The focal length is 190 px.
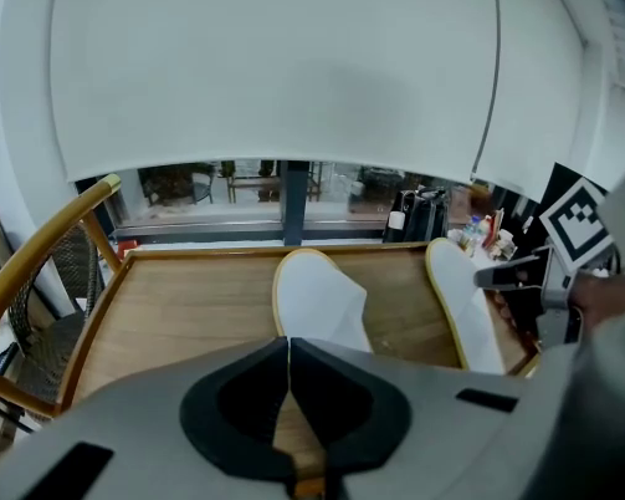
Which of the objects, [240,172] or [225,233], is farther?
[240,172]

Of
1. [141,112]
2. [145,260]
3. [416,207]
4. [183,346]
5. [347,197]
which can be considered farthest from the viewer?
[347,197]

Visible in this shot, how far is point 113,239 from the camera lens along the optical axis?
1.928 feet

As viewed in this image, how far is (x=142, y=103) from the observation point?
321 millimetres

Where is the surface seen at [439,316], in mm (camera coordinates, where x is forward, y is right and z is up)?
(255, 193, -99)

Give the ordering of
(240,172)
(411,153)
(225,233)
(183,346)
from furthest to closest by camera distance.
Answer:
1. (240,172)
2. (225,233)
3. (411,153)
4. (183,346)

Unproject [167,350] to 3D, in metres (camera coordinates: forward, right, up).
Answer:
(0.160, -0.160, -0.116)

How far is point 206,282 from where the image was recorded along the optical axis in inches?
9.39

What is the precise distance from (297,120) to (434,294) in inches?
21.64

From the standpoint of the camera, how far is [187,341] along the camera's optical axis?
0.174 metres

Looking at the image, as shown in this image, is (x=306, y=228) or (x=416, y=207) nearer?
(x=416, y=207)

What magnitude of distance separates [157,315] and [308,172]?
60.3 centimetres

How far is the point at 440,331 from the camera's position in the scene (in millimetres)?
236

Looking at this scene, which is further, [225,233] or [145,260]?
[225,233]

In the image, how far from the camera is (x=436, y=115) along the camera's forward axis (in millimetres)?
551

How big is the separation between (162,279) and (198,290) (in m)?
0.067

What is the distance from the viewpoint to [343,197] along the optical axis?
1097mm

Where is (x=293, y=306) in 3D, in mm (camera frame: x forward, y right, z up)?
(229, -22, -71)

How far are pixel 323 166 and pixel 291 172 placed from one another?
0.399 metres

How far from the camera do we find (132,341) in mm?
151

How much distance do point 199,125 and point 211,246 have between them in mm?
490

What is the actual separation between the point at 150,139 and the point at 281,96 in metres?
0.413

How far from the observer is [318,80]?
0.427 m
